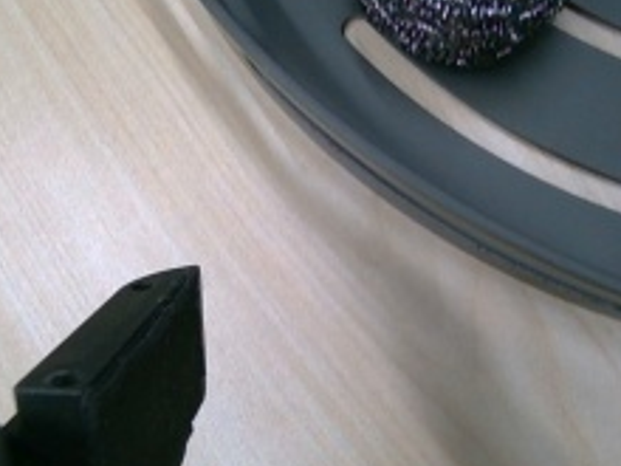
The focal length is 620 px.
Compared with the spot at (x=348, y=419), is the spot at (x=49, y=117) farther from the camera?
(a) No
(b) Yes
b
Which one is farther, camera-wise: the spot at (x=69, y=464) or the spot at (x=438, y=329)?
(a) the spot at (x=69, y=464)
(b) the spot at (x=438, y=329)
b
Of the spot at (x=125, y=309) and the spot at (x=258, y=88), which lies nearer to the camera?
(a) the spot at (x=258, y=88)
(b) the spot at (x=125, y=309)
b
camera to the spot at (x=241, y=360) distance pls
(a) 0.30 m
(b) 0.17 m
(c) 0.09 m
(d) 0.55 m
b
How far apart, point to point, are the spot at (x=125, y=309) and the spot at (x=258, y=88)?
(a) 0.99 m
(b) 0.11 m
(c) 0.48 m
(d) 0.23 m
b
